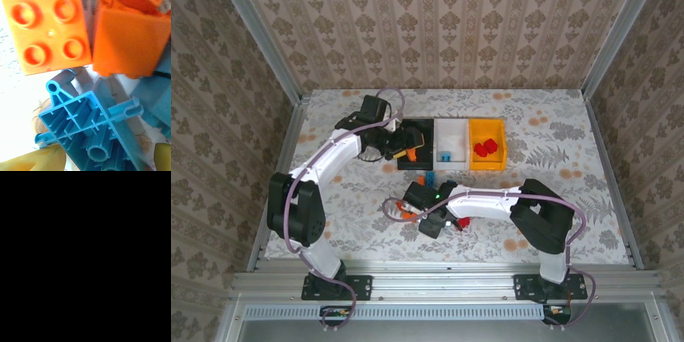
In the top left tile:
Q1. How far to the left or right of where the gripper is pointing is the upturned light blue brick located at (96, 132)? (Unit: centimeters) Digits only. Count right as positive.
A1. -0.7

